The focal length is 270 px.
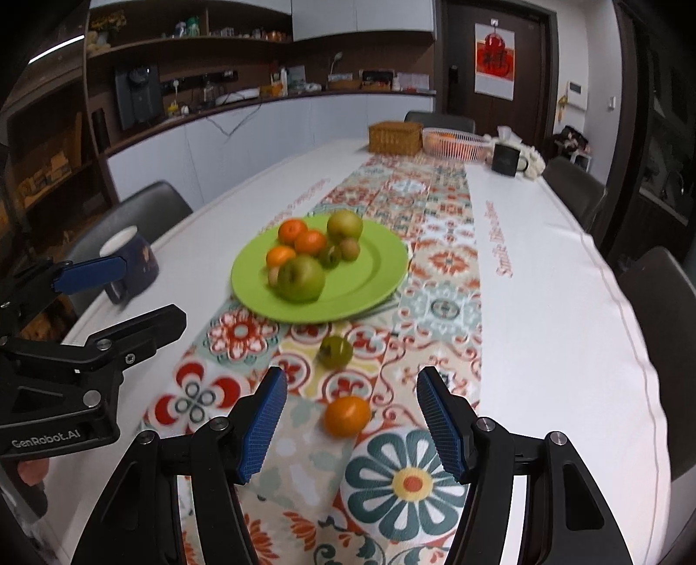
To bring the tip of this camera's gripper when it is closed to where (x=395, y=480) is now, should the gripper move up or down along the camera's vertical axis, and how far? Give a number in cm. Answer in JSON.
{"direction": "down", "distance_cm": 9.4}

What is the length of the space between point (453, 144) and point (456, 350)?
30.08 inches

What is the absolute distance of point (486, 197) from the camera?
520mm

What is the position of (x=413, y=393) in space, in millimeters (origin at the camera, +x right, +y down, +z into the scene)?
(51, 79, 211)

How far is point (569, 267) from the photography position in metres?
0.335

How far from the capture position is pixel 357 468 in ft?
0.550

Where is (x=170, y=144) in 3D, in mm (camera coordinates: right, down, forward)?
(-737, -631, 767)

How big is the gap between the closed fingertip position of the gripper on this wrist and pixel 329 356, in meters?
0.093

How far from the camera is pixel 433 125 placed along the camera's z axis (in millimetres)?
1062

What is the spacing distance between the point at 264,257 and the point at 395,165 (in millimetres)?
522

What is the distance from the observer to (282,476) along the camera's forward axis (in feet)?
0.534

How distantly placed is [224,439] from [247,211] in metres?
0.510

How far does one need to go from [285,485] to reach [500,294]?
0.302m

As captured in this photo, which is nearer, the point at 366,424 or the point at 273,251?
the point at 366,424

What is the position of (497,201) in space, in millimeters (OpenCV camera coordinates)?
(323, -217, 506)

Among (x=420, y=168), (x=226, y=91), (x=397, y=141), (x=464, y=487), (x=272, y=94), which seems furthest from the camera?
(x=272, y=94)

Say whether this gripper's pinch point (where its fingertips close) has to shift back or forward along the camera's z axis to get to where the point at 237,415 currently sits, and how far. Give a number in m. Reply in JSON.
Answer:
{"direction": "back", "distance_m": 0.047}

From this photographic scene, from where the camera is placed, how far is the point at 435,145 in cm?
76.2

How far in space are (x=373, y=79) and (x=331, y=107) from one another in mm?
407

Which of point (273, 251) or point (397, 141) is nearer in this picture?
point (273, 251)

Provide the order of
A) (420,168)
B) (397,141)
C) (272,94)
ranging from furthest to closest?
(272,94)
(397,141)
(420,168)

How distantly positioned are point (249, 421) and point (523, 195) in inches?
29.13

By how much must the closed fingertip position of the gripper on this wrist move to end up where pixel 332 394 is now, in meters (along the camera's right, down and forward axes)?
(-0.017, 0.043, 0.085)

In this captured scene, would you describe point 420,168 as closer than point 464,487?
No

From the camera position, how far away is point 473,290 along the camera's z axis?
0.299 m

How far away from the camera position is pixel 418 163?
0.710 metres

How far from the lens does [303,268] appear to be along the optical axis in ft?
0.857
